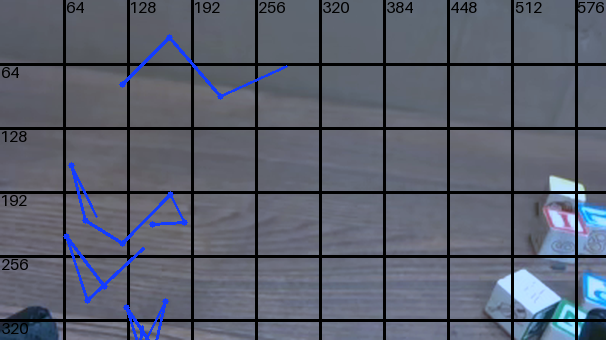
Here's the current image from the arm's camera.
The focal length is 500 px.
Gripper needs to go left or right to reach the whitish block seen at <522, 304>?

right

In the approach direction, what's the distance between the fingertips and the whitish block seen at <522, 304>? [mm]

168

